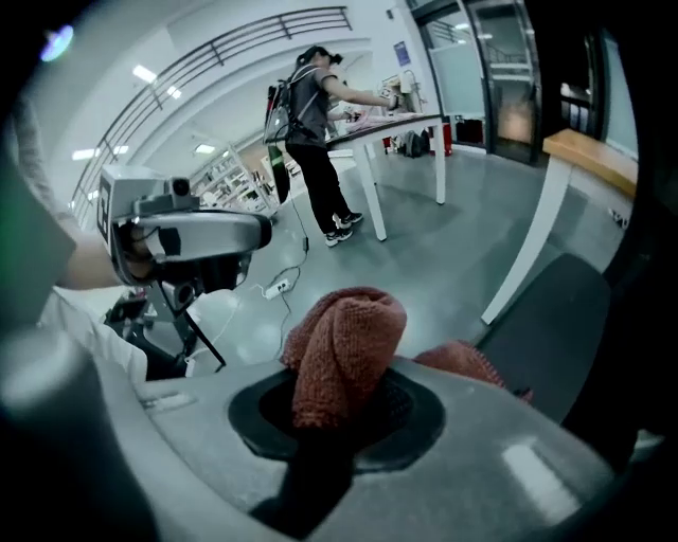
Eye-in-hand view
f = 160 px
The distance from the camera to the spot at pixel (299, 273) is 51.8 inches.
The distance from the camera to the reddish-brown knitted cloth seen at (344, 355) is 2.8 inches.
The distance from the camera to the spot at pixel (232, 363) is 37.6 inches.
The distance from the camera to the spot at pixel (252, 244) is 3.8 inches.
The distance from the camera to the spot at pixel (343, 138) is 28.1 inches.
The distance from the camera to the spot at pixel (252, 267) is 67.9 inches.
